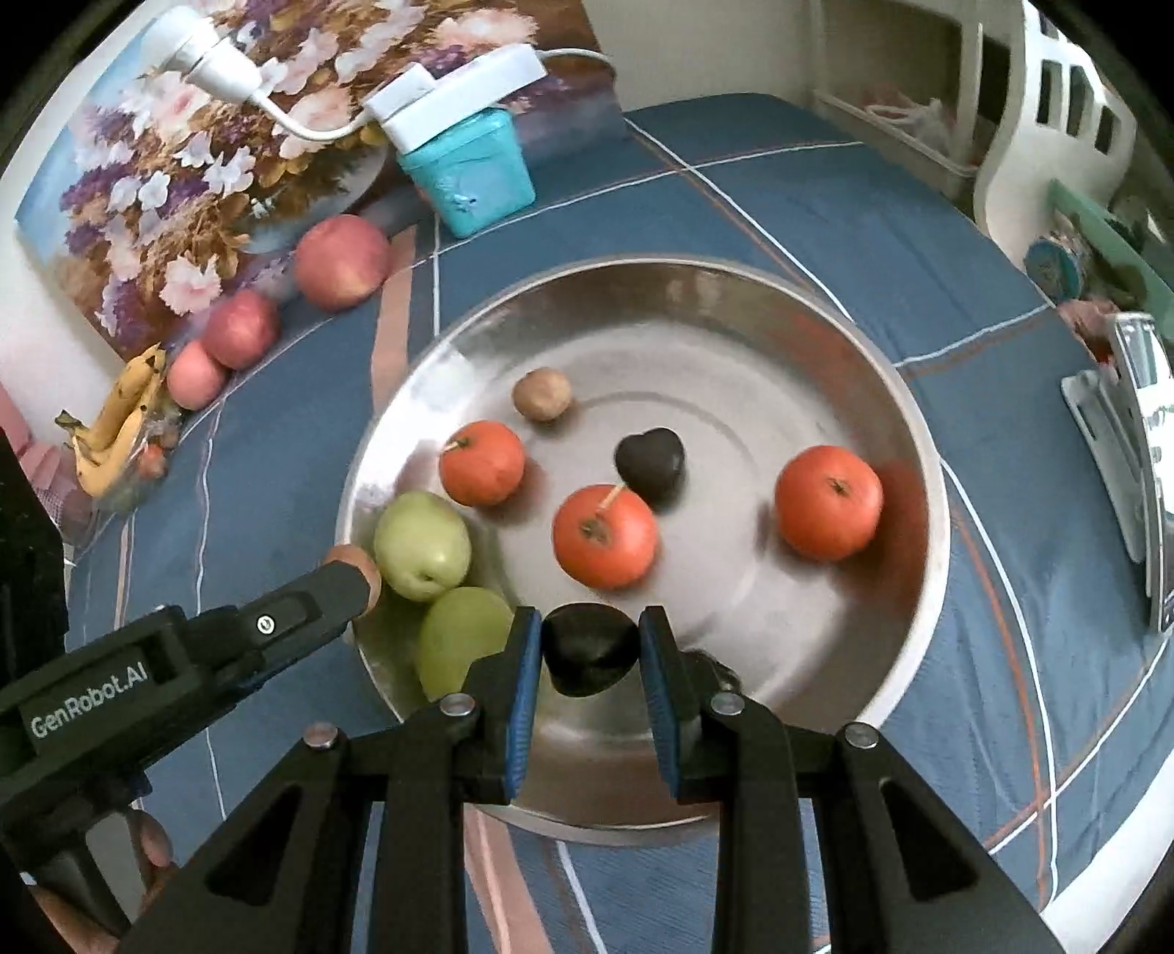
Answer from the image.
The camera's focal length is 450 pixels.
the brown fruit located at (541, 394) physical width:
2.6 centimetres
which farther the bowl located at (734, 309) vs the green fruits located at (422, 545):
The bowl
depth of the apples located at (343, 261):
25.3 centimetres
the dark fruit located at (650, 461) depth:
16.2 centimetres
